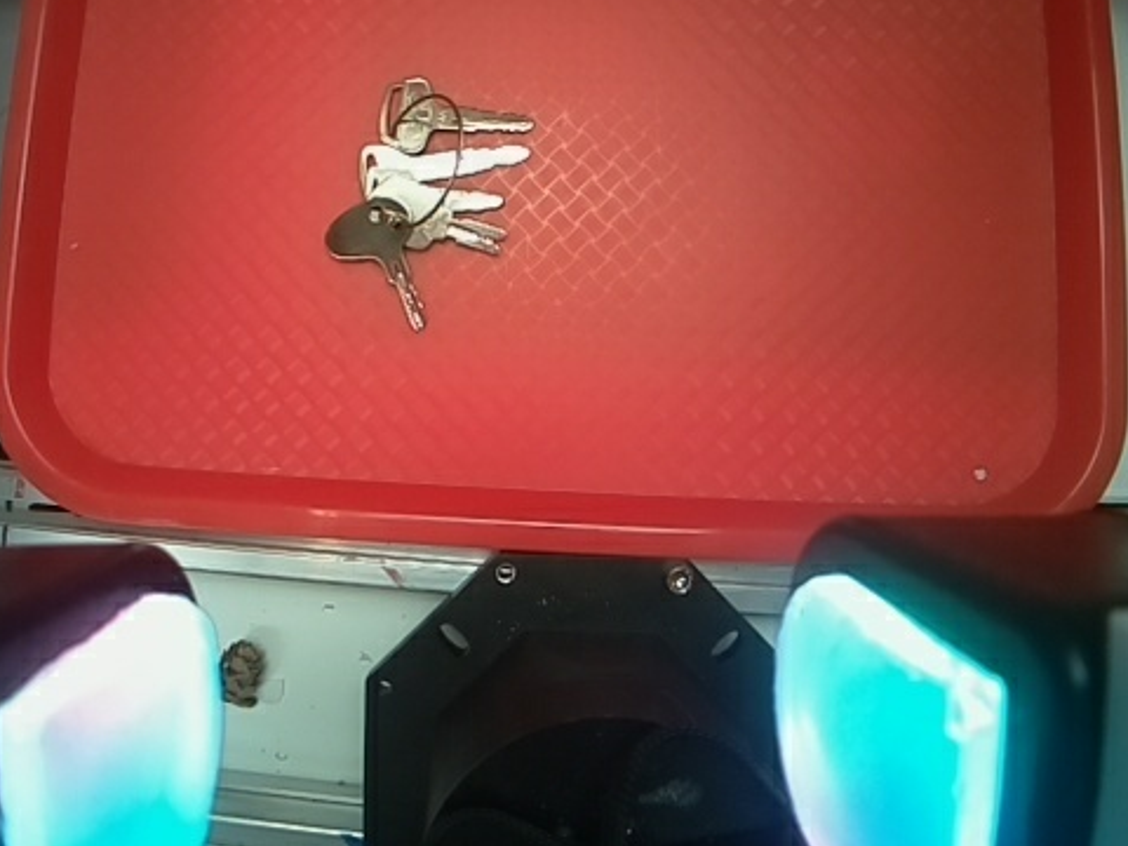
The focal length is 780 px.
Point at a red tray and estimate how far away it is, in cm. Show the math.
Position in the image: (113, 419)
Edge pixels: (11, 123), (1114, 175)
Size in the image = √((1114 − 11)² + (175 − 123)²) = 1104 px
Physical size ≈ 41.3 cm
Depth = focal length × physical size / size in the image = 780 × 41.3 / 1104 = 29.2 cm
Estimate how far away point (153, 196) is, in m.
0.294
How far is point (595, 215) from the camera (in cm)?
28.6
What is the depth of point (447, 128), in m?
0.290
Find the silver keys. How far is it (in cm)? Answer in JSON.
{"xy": [419, 198], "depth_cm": 28.7}
